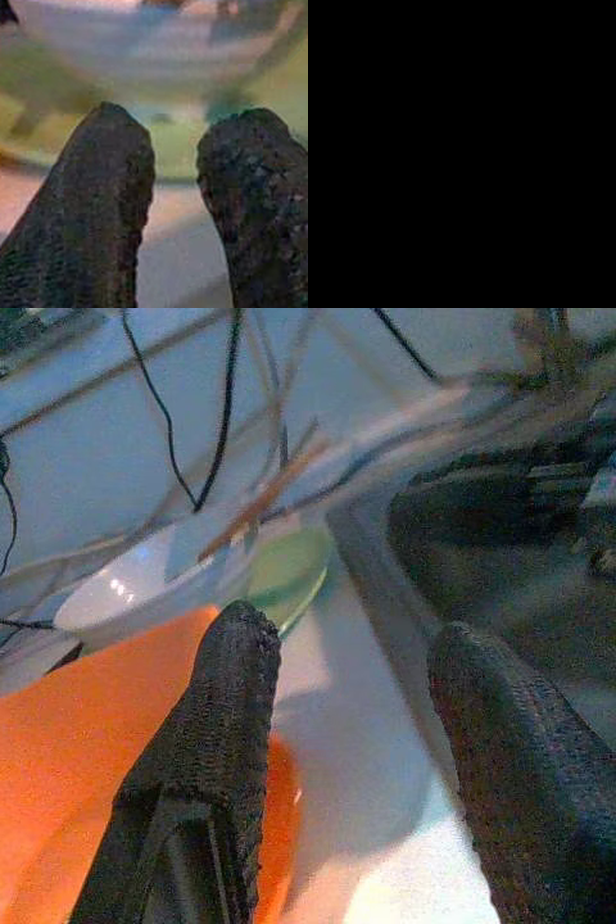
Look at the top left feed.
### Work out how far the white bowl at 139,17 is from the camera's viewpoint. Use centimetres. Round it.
~23 cm

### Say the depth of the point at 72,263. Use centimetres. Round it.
~7 cm

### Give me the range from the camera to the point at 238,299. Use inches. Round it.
~3 in

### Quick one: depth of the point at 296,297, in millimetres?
~67 mm

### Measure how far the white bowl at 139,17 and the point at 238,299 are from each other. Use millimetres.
~165 mm

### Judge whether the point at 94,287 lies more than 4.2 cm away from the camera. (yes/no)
yes

